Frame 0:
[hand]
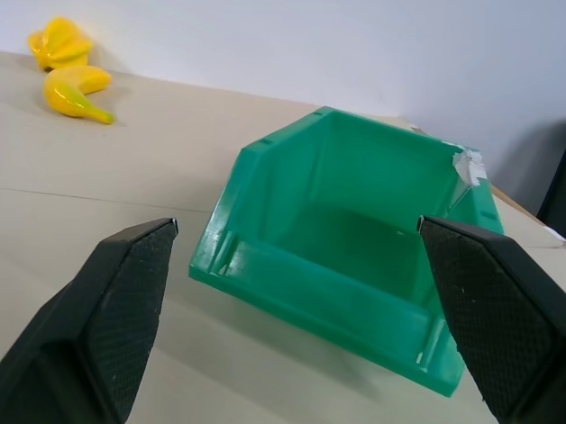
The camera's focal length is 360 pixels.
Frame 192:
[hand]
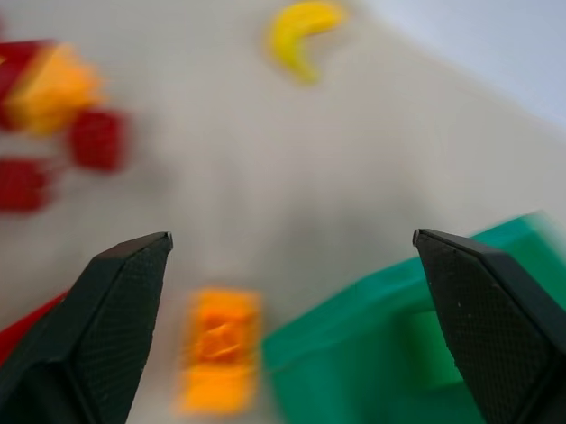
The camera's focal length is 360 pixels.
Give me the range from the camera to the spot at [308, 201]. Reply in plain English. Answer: The camera is 266 millimetres from the spot at [308, 201].
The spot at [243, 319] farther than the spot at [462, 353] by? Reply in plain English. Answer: Depth difference is 96 millimetres.
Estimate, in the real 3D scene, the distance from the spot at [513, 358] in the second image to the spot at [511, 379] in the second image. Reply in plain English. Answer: They're about 4 millimetres apart.
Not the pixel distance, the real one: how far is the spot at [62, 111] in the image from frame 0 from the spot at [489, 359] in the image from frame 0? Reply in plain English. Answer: roughly 464 millimetres
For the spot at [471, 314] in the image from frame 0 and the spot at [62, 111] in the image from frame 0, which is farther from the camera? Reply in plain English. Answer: the spot at [62, 111] in the image from frame 0
